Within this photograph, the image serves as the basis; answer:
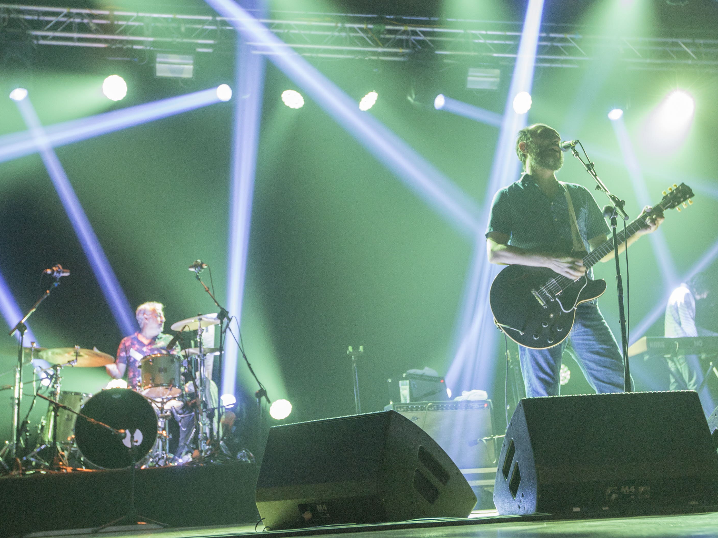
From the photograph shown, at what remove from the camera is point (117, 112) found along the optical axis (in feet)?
21.9

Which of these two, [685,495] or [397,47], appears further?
[397,47]

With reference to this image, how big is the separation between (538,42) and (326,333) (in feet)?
12.3

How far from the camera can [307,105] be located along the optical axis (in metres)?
7.04

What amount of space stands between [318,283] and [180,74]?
2.67m

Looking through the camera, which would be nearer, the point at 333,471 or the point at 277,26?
the point at 333,471

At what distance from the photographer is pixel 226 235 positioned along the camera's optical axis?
705cm

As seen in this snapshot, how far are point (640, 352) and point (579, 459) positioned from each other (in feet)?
13.7

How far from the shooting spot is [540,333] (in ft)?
9.41

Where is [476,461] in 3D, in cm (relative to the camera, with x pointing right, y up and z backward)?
(91, -149, -502)

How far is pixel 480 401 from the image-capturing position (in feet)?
17.3

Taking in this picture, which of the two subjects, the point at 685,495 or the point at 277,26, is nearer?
the point at 685,495

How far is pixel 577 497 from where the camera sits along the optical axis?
184 cm

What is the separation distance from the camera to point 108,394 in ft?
13.8

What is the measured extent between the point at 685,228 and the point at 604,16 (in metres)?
2.88

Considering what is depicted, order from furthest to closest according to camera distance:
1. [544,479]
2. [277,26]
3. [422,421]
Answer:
[277,26]
[422,421]
[544,479]

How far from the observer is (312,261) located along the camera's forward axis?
7350 mm

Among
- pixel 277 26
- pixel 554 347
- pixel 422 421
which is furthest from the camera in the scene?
pixel 277 26

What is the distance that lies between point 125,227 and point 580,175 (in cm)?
530

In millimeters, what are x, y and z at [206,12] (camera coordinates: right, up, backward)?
(-1349, 2274, -5667)

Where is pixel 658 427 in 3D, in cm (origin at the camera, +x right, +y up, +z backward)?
(88, -47, -192)

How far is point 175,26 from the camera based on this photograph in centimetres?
579

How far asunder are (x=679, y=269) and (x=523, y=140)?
5.41 m
